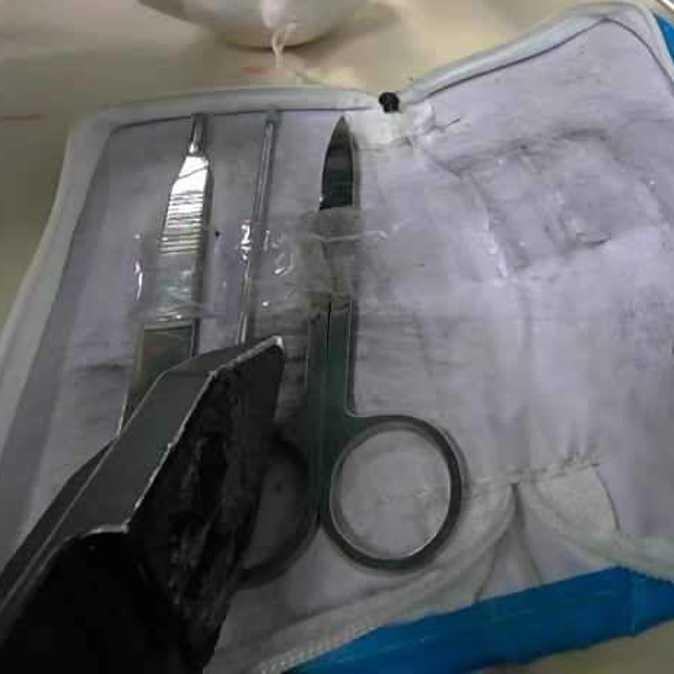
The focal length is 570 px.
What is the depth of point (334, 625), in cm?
8.1
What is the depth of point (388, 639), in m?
0.081
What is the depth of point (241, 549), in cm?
7.4
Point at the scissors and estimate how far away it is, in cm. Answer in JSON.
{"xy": [326, 432], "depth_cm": 10.3}
